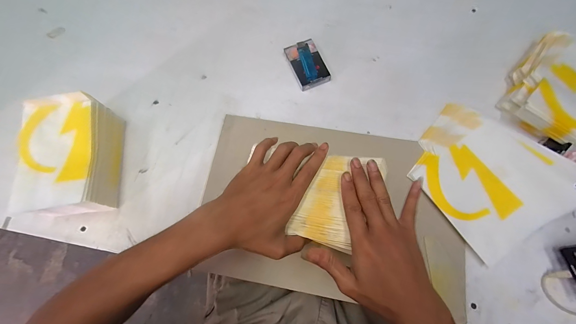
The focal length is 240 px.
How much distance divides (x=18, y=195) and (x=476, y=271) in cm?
73.7

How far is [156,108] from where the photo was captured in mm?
503

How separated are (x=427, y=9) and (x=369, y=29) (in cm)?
14.8

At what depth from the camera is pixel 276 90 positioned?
502mm

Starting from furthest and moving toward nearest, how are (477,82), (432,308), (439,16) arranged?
(439,16)
(477,82)
(432,308)

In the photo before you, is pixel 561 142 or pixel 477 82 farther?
pixel 477 82

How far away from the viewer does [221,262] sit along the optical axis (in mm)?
410

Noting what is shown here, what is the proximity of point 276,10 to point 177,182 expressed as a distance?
1.427ft

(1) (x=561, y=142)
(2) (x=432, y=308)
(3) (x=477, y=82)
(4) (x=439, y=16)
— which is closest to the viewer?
(2) (x=432, y=308)

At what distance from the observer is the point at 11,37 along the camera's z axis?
1.838ft

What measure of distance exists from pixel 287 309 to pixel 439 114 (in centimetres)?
47.7

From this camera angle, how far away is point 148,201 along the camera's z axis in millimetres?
450

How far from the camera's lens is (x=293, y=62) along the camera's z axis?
50.1 cm

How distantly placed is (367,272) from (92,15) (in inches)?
31.07

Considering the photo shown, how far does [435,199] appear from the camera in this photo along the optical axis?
0.403 m

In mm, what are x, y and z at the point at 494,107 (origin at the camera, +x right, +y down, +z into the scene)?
(397, -105, 468)

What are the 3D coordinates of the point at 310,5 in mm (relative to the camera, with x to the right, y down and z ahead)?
(53, -359, 560)

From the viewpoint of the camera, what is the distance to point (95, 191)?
0.399 m

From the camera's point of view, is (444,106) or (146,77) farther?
(146,77)

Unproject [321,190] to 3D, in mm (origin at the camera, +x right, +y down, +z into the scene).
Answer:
(44, 37, 318)

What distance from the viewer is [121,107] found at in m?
0.506

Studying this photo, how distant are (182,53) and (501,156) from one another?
661 millimetres

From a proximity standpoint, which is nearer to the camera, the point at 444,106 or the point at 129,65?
the point at 444,106
